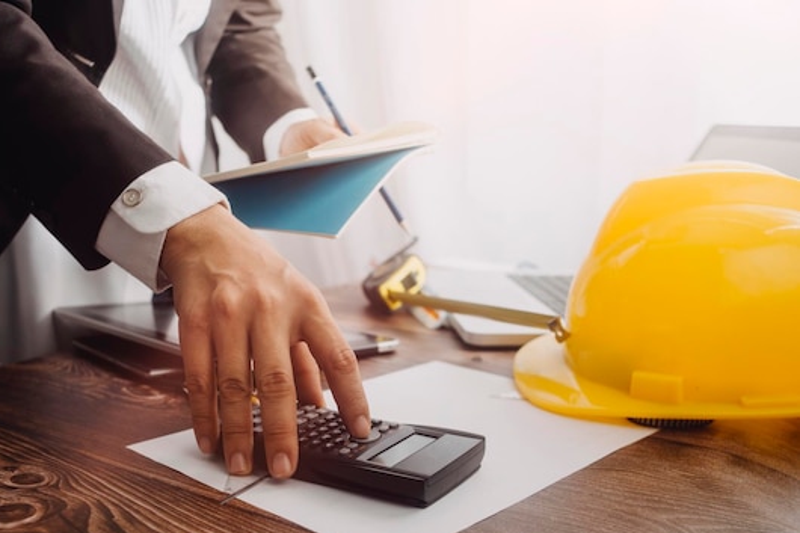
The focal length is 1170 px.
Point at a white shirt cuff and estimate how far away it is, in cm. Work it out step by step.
Pixel: (153, 219)
Endpoints: (116, 263), (190, 171)
Apparent span = sqrt((190 - 116)**2 + (263 - 171)**2) = 118 px
Actual span ~ 7.2 cm
Depth = focal length * actual span / apparent span = 1170 * 7.2 / 118 = 71.4 cm
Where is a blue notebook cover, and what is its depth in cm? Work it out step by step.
Pixel: (320, 181)
Endpoints: (233, 212), (435, 133)
Apparent span = sqrt((435 - 233)**2 + (212 - 133)**2) = 217 px
Actual span ~ 15.5 cm
Depth = focal length * actual span / apparent span = 1170 * 15.5 / 217 = 83.6 cm
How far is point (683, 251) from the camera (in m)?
0.721
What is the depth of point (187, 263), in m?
0.701
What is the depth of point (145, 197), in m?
0.713
